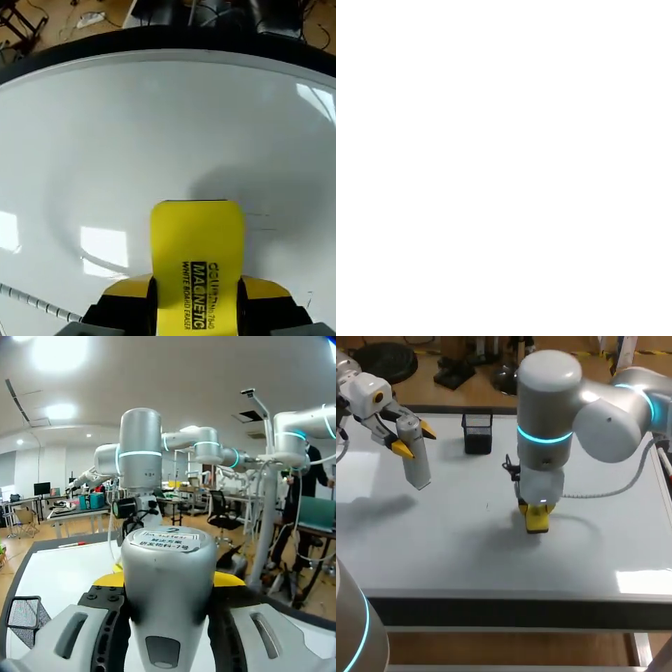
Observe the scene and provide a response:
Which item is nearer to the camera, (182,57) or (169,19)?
(182,57)

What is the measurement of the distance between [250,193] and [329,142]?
0.318ft

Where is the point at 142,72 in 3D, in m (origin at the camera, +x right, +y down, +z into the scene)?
(-0.027, -0.091, 0.180)

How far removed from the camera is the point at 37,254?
176 millimetres

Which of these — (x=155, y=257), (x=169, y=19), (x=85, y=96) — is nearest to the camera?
(x=155, y=257)

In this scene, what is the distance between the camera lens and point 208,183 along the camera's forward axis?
0.16 meters

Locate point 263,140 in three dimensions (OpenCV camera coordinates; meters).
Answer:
(0.078, -0.025, 0.156)

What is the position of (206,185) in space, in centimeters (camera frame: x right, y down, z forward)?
(3.1, 1.4, 15.9)

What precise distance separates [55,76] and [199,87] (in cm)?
17.0

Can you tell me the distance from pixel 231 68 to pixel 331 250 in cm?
19.8

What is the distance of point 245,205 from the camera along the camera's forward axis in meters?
0.15

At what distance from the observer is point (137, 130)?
0.567 feet

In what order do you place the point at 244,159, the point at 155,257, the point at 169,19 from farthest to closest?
the point at 169,19 > the point at 244,159 > the point at 155,257

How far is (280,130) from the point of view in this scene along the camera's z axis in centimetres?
15.5

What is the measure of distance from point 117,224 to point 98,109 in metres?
0.11

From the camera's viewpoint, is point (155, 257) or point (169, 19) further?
point (169, 19)

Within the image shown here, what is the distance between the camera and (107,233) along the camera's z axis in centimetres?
16.6

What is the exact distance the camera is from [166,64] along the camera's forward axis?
0.18m

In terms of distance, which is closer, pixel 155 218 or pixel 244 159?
pixel 155 218

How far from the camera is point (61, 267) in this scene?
0.556 feet

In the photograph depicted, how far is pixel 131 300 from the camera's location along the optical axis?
2.97 inches

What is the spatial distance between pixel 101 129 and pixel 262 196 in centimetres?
15.1

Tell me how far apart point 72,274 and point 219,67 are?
24.3 cm
